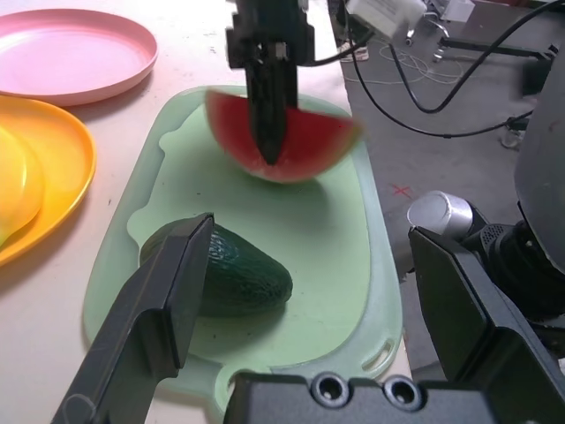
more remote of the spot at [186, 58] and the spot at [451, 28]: the spot at [451, 28]
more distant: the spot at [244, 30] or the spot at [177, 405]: the spot at [244, 30]
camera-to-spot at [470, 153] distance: 182.0 cm
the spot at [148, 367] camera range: 8.2 cm
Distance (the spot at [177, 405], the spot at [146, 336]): 13.8 cm
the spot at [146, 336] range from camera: 7.9 cm
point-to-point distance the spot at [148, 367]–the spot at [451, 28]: 355.5 cm
